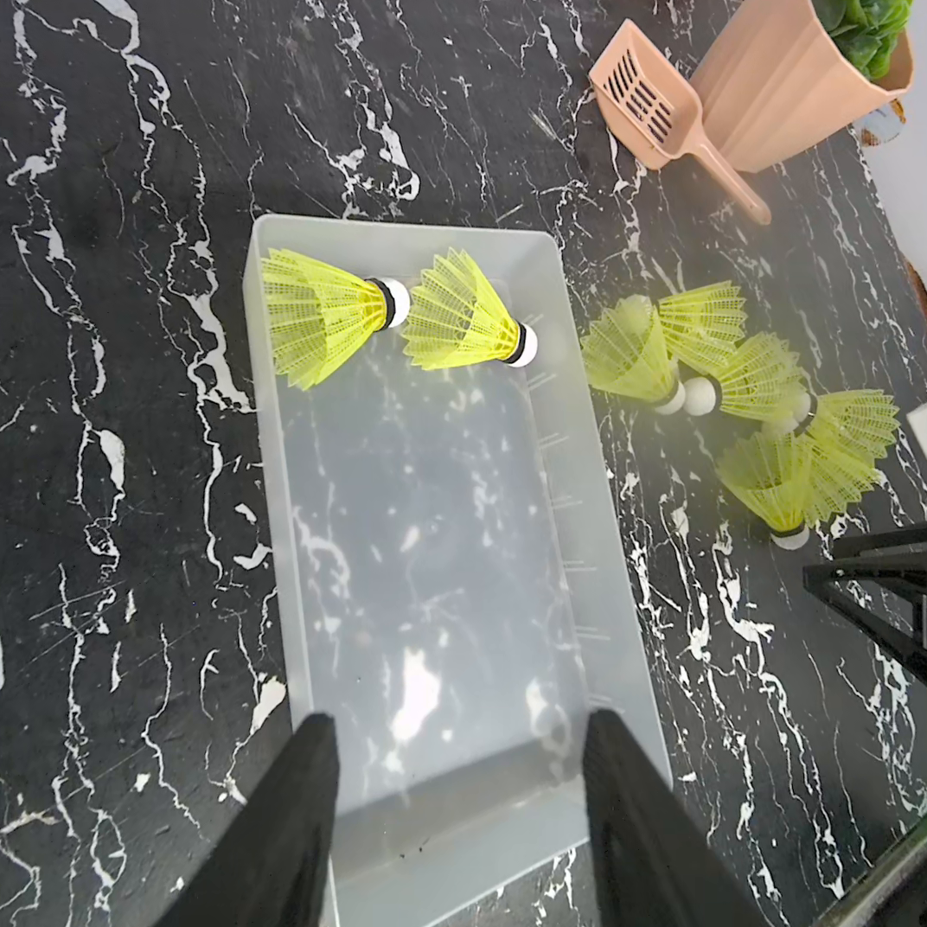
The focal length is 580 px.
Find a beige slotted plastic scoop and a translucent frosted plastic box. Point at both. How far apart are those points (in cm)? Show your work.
Beige slotted plastic scoop: at (648, 99), depth ~ 49.8 cm
Translucent frosted plastic box: at (451, 572), depth ~ 32.2 cm
Offset across the image ~ 37.3 cm
Depth offset = 49.8 - 32.2 = 17.6 cm
Straight-line distance = sqrt(offset across the image**2 + depth offset**2) = sqrt(37.3**2 + 17.6**2) = 41.2 cm
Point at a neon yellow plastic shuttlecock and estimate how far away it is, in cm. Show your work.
Location: (705, 316)
Edge pixels: (696, 288), (718, 370)
Size in pixels = sqrt((718 - 696)**2 + (370 - 288)**2) = 85 px
True size ~ 5.7 cm
Distance = focal length * true size / size in pixels = 580 * 5.7 / 85 = 38.9 cm
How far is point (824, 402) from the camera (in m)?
0.47
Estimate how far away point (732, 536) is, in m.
0.42
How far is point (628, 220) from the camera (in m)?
0.45
